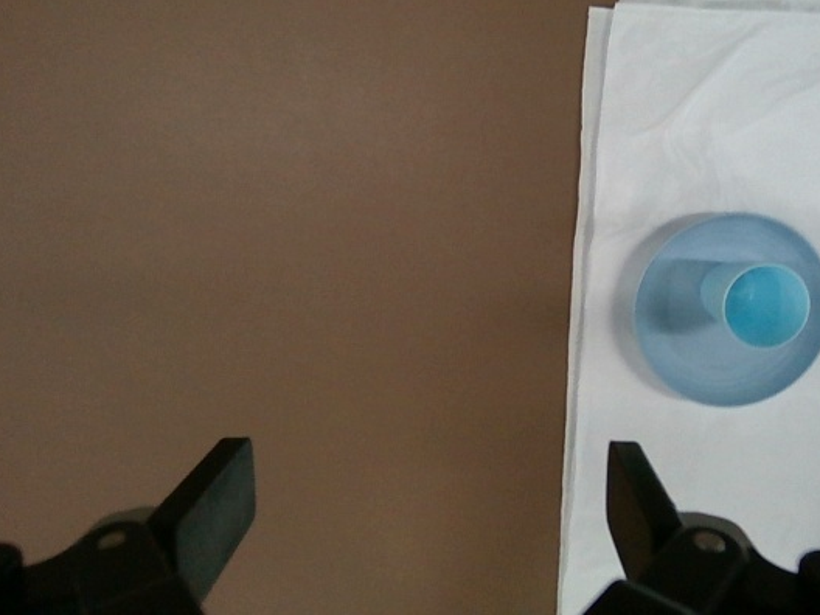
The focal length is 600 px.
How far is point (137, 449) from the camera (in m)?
0.647
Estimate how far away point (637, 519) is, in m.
0.121
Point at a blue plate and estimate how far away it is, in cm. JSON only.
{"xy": [688, 347], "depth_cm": 61.6}
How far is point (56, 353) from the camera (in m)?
0.635
